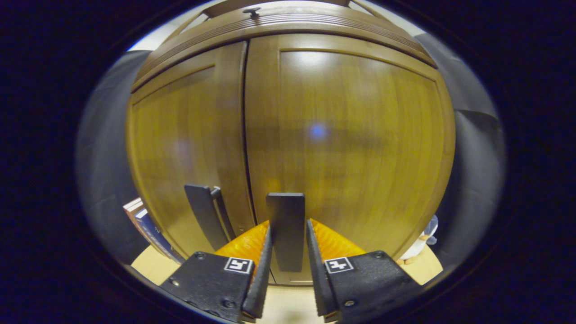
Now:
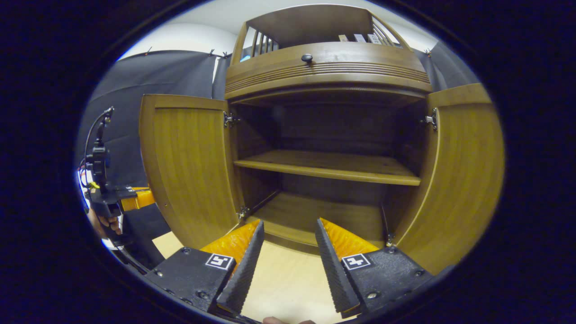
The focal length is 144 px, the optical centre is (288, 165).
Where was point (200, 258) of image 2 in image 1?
on the gripper
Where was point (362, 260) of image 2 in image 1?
on the gripper
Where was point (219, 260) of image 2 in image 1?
on the gripper
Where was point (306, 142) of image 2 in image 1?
hidden
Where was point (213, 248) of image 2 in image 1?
on the gripper
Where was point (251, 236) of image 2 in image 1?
on the gripper
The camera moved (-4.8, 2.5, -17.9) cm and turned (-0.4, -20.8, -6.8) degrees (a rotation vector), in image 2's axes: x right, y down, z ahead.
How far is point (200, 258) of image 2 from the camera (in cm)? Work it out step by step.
In image 1: it moves with the camera, so can't triangulate
Depth by eye ≈ 5.5 cm
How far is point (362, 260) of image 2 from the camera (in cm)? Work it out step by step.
In image 1: it moves with the camera, so can't triangulate
Depth by eye ≈ 5.8 cm
